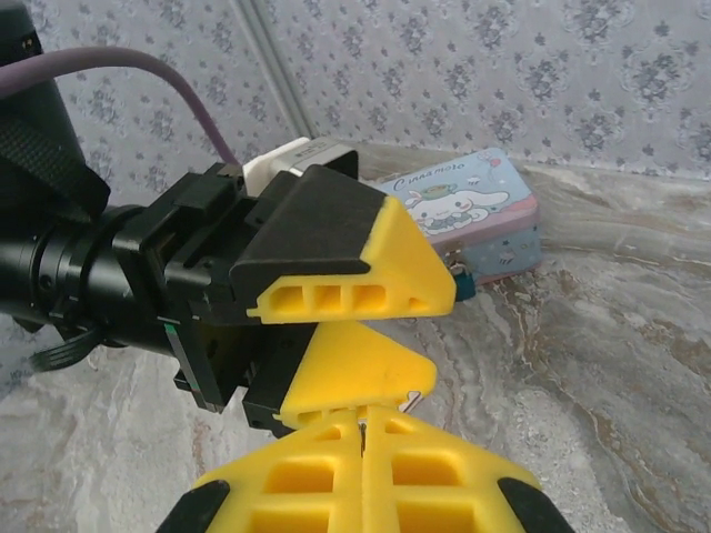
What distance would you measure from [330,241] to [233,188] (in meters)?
0.047

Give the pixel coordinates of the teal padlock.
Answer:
[463,287]

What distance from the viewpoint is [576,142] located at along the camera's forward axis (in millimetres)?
534

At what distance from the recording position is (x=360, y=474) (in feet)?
0.214

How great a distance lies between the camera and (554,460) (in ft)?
1.006

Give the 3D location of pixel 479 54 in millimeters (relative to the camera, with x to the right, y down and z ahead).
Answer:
(153, -266, 540)

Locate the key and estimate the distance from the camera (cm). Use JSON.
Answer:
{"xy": [413, 401], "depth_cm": 17.2}

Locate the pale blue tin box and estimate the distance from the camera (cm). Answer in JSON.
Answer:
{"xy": [472, 210], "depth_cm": 41.7}

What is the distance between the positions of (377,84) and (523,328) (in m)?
0.470

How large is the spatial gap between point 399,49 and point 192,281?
593 mm

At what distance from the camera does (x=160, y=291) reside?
13.6cm

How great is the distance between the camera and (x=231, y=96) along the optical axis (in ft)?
2.527

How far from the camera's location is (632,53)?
0.432 meters

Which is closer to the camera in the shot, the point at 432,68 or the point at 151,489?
the point at 151,489

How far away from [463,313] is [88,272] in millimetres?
343

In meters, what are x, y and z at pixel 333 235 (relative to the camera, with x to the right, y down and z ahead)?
(-0.007, -0.009, 0.126)

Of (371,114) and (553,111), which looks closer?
(553,111)

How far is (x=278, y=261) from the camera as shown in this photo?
0.118m

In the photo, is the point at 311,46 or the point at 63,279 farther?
the point at 311,46

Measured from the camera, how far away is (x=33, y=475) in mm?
463
